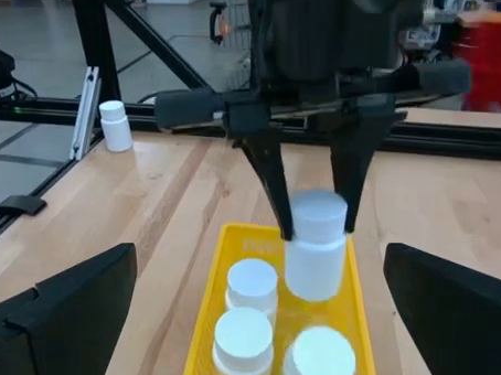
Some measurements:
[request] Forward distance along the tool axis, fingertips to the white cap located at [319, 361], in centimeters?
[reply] 6.2 cm
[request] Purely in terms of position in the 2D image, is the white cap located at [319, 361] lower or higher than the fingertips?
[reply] lower
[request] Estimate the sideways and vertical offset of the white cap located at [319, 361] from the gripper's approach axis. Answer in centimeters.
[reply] right: 4.4 cm and down: 10.5 cm
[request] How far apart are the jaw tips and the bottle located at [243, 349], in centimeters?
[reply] 12.4 cm
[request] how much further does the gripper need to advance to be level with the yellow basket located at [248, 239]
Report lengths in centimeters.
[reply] 19.0 cm
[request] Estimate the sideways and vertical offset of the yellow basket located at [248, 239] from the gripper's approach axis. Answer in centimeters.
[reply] right: 1.1 cm and down: 9.3 cm
